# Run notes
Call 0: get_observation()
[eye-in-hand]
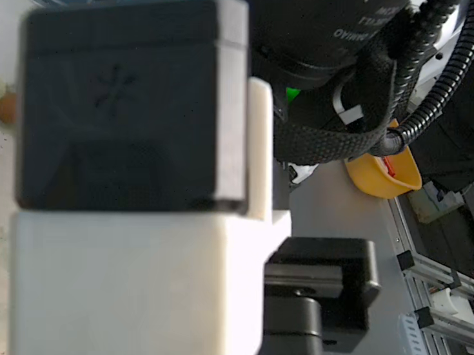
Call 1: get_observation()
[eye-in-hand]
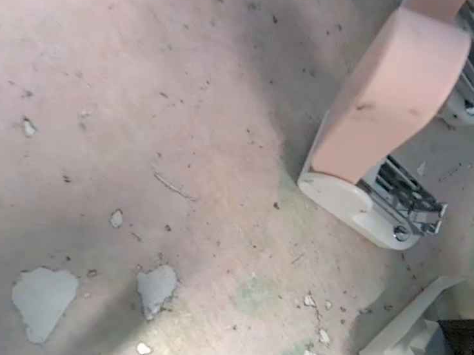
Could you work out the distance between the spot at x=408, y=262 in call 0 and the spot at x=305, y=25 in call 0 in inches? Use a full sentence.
A straight line from the spot at x=408, y=262 in call 0 to the spot at x=305, y=25 in call 0 would be 30.7 in long.
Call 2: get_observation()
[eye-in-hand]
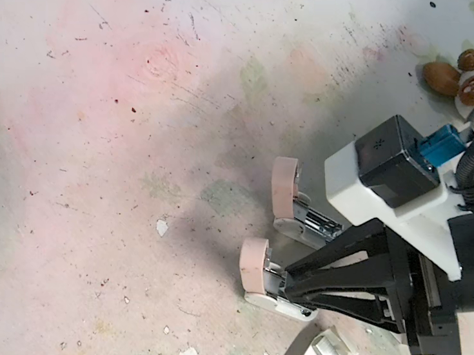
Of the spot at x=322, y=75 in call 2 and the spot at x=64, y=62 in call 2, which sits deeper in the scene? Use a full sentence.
Of the spot at x=322, y=75 in call 2 and the spot at x=64, y=62 in call 2, the more remote from the camera is the spot at x=322, y=75 in call 2.
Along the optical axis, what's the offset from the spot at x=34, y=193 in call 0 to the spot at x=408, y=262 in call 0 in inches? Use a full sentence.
The spot at x=408, y=262 in call 0 is more remote from the camera than the spot at x=34, y=193 in call 0 by 31.0 in.
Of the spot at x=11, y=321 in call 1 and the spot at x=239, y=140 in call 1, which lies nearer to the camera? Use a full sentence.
Between the spot at x=11, y=321 in call 1 and the spot at x=239, y=140 in call 1, the one more in the foreground is the spot at x=11, y=321 in call 1.
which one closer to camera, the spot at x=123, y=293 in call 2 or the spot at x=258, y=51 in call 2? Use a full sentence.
The spot at x=123, y=293 in call 2 and the spot at x=258, y=51 in call 2 differ in depth, and the closer of them is the spot at x=123, y=293 in call 2.
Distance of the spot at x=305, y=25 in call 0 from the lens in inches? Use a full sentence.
The scene depth at the spot at x=305, y=25 in call 0 is 5.3 in.
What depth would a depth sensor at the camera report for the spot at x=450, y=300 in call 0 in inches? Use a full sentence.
The spot at x=450, y=300 in call 0 lies at roughly 35.0 in from the camera.
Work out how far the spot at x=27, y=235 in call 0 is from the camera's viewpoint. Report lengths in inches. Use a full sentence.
Along the camera's viewing axis, the spot at x=27, y=235 in call 0 is 1.9 in out.
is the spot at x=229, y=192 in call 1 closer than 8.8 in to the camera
yes
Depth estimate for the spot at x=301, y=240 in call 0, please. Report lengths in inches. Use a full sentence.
The z-distance from the camera to the spot at x=301, y=240 in call 0 is 5.0 in.
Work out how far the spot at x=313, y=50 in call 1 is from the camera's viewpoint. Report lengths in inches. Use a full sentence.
The spot at x=313, y=50 in call 1 lies at roughly 6.8 in from the camera.
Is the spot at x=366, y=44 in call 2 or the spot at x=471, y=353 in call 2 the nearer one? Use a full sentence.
Comparing the spot at x=366, y=44 in call 2 with the spot at x=471, y=353 in call 2, the nearer to the camera is the spot at x=471, y=353 in call 2.
